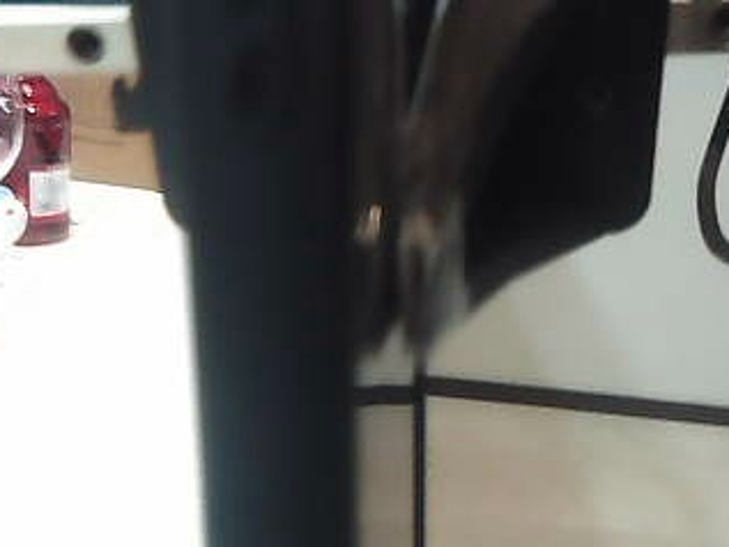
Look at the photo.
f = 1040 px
What distance separates the spot at pixel <723, 357> from the camera, in centimetres? Answer in JSON.
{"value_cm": 235.8}

Which is nearer in depth, the spot at pixel <219, 348> or the spot at pixel <668, 405>? Answer in JSON.
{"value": "spot at pixel <219, 348>"}

what depth is the spot at pixel <72, 279> at
(Unit: centimetres) Answer in JSON.
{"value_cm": 96.4}

